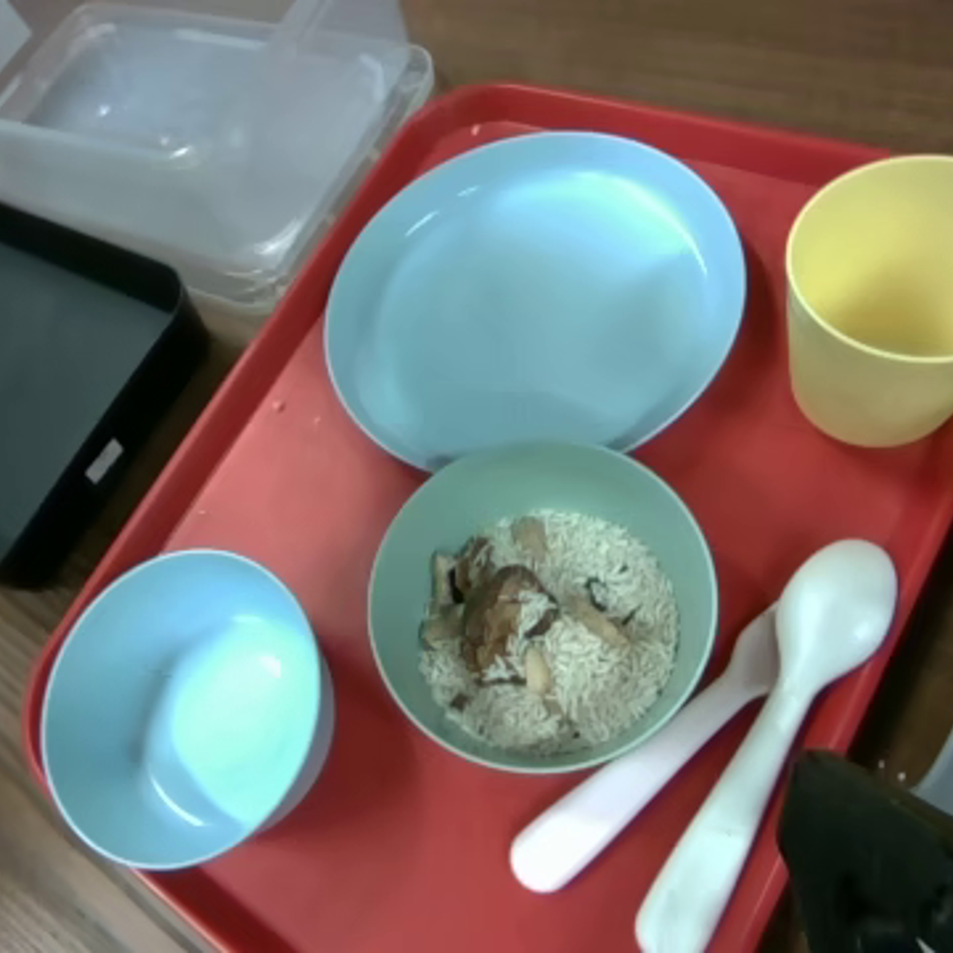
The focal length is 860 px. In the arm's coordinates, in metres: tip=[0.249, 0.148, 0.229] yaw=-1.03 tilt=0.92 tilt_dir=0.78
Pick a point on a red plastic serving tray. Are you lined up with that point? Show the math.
Red plastic serving tray: pixel (377, 874)
Going straight down, the gripper lands at: (572, 860)
Error right in the picture ~ -0.073 m
Error up in the picture ~ -0.004 m
Picture right, in the arm's axes = (cos(yaw), sin(yaw)) = (cos(-1.03), sin(-1.03)) = (0.515, -0.857)
Picture up, in the arm's axes = (-sin(yaw), cos(yaw)) = (0.857, 0.515)
Move = error right * picture right + error up * picture up = -0.073 * (0.515, -0.857) + (-0.004) * (0.857, 0.515) = (-0.041, 0.061) m
New position = tip + move = (0.249, 0.148) + (-0.041, 0.061) = (0.208, 0.209) m
Length of the move = sqrt((-0.041)**2 + 0.061**2) = 0.073 m
Lined up (within 0.02 m)? 0.073 >= 0.02, so no
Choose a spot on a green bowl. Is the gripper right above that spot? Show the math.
Green bowl: pixel (506, 480)
Going straight down, the gripper lands at: (572, 860)
Error right in the picture ~ -0.011 m
Error up in the picture ~ 0.136 m
Picture right, in the arm's axes = (cos(yaw), sin(yaw)) = (cos(-1.03), sin(-1.03)) = (0.515, -0.857)
Picture up, in the arm's axes = (-sin(yaw), cos(yaw)) = (0.857, 0.515)
Move = error right * picture right + error up * picture up = -0.011 * (0.515, -0.857) + 0.136 * (0.857, 0.515) = (0.111, 0.079) m
New position = tip + move = (0.249, 0.148) + (0.111, 0.079) = (0.360, 0.227) m
Length of the move = sqrt(0.111**2 + 0.079**2) = 0.136 m
Lined up (within 0.02 m)? 0.136 >= 0.02, so no
